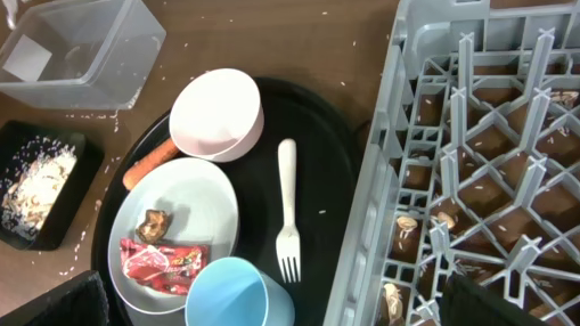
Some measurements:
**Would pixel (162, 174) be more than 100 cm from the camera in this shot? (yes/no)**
No.

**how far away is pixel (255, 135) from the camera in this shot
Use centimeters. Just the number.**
44.2

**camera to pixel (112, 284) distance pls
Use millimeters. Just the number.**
451

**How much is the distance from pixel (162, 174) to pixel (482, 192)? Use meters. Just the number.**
0.366

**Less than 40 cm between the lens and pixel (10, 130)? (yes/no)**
No.

